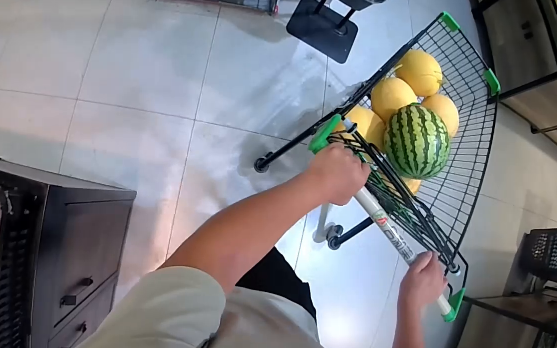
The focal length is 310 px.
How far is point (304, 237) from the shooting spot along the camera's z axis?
1.342m

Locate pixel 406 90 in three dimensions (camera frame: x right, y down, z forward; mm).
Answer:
(442, -270, 951)

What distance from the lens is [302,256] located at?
51.77 inches

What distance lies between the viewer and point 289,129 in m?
1.365

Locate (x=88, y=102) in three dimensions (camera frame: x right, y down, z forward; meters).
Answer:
(-0.820, -0.323, 1.146)

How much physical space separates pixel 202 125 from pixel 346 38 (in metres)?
0.847

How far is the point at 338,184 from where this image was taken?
0.486 meters

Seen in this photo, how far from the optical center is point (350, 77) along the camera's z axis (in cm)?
144.2

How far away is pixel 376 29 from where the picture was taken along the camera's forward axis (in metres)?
1.463

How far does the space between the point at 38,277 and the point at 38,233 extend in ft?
0.365

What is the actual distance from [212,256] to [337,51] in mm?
1376

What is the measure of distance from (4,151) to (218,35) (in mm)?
1162

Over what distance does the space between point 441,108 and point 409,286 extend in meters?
0.681

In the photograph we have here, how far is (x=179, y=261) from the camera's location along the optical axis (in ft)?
0.981

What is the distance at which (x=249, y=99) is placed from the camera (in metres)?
1.339

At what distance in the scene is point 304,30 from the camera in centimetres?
144.6

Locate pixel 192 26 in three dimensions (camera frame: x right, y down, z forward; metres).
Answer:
(-0.365, -0.689, 1.274)
